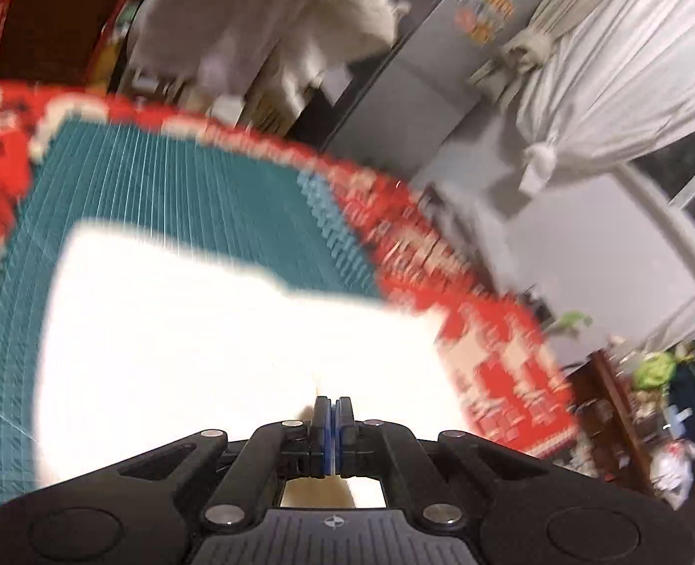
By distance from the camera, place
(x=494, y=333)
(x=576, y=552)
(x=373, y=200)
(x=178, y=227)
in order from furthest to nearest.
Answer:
1. (x=373, y=200)
2. (x=494, y=333)
3. (x=178, y=227)
4. (x=576, y=552)

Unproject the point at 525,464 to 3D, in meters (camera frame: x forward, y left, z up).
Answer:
(0.072, -0.042, -0.041)

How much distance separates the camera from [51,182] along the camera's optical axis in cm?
19.8

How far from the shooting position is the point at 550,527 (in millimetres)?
47

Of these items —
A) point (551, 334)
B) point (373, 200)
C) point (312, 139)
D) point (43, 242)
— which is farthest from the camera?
point (312, 139)

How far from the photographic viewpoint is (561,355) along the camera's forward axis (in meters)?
1.176

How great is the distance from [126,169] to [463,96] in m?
1.640

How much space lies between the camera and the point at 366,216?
1.403 ft

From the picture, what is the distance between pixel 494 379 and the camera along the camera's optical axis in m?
0.355

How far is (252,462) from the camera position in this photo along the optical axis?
0.075 meters

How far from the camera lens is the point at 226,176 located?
324 millimetres

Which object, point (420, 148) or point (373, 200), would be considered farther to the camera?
point (420, 148)

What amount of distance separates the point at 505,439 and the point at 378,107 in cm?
147.4

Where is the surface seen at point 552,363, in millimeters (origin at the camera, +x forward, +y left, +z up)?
(485, -310, -114)

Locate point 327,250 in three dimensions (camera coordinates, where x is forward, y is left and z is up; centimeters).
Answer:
(33.2, 1.8, 2.8)

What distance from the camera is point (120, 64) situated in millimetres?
1028

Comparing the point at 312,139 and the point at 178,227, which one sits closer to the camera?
the point at 178,227

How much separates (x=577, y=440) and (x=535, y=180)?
115.7cm

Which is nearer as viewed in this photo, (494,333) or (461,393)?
(461,393)

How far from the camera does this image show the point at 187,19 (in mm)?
569

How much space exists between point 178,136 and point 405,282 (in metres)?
0.278

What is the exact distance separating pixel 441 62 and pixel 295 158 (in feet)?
4.242

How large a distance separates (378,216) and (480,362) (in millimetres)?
210
